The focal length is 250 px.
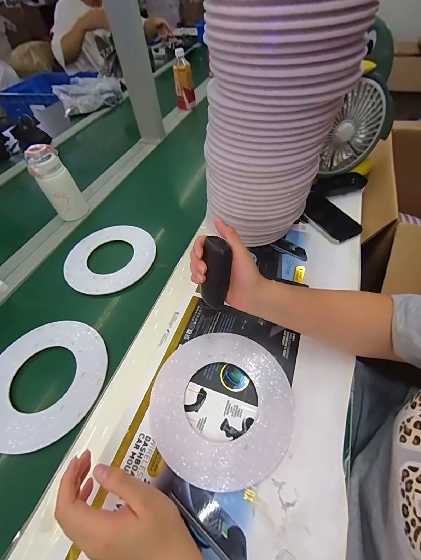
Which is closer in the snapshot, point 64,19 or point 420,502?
point 420,502

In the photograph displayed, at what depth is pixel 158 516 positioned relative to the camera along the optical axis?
0.23m

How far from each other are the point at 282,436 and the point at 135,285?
35.6cm

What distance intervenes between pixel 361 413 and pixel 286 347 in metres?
0.19

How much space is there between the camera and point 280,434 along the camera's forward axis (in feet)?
1.06

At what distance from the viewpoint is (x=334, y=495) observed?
0.945ft

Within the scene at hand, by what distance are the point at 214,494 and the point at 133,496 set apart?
0.350ft

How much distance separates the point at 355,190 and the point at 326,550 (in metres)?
0.65

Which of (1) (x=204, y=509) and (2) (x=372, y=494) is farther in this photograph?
(2) (x=372, y=494)

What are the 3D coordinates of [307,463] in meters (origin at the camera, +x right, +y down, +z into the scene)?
(0.120, 0.226, 0.306)

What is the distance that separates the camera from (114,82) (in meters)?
1.13

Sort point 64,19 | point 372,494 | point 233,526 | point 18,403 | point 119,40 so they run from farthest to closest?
point 64,19, point 119,40, point 18,403, point 372,494, point 233,526

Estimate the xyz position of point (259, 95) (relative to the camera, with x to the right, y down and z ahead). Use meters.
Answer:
(0.073, -0.276, 0.373)

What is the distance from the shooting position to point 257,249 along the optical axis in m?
0.52

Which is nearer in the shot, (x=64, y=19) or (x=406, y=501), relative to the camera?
(x=406, y=501)

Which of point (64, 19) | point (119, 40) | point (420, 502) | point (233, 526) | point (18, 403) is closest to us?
point (420, 502)

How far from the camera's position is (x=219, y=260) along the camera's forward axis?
1.034 feet

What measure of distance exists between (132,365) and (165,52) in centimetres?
197.6

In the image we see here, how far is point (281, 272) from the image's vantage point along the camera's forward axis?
0.49m

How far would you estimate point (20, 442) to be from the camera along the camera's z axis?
0.34 m

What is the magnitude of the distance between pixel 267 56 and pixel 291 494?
1.836 ft

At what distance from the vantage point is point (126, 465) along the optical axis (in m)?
0.31

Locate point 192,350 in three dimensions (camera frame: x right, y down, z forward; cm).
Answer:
(-2.8, 11.1, 39.4)
